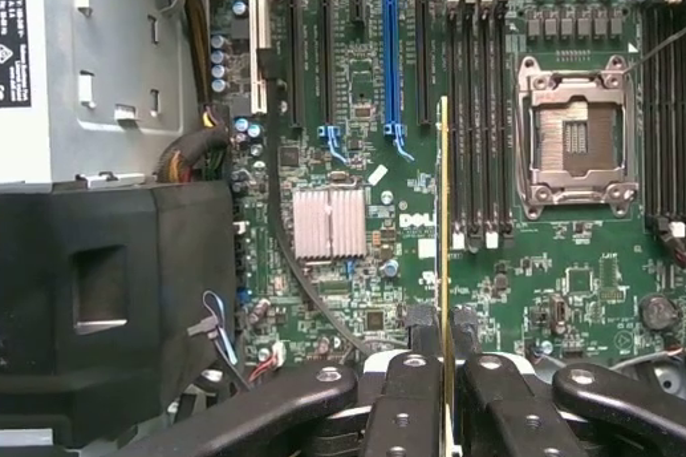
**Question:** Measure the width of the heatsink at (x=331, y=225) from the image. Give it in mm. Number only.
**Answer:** 44

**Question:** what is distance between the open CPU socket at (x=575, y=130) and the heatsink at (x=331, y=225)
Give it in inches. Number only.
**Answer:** 6.6

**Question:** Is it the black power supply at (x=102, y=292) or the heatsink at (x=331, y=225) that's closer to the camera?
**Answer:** black power supply

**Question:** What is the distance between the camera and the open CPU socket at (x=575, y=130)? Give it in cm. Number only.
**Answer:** 33.5

